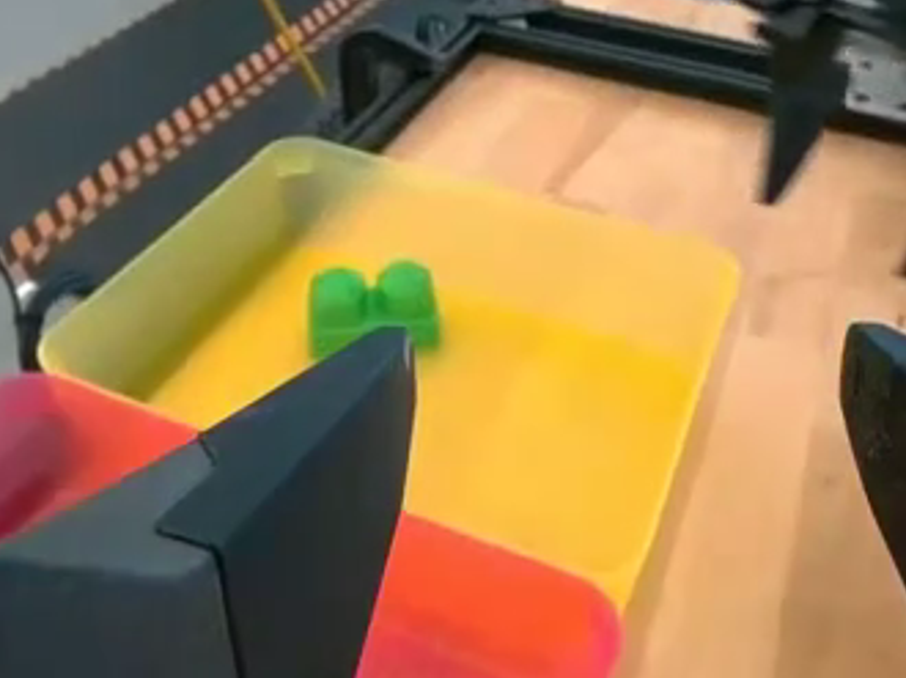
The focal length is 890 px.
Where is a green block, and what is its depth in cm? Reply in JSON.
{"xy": [352, 308], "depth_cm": 42.6}
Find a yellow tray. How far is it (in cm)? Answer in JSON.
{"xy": [583, 297], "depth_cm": 45.8}
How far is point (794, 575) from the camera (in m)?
0.361
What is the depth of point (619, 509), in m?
0.381
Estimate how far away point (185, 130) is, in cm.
210.5
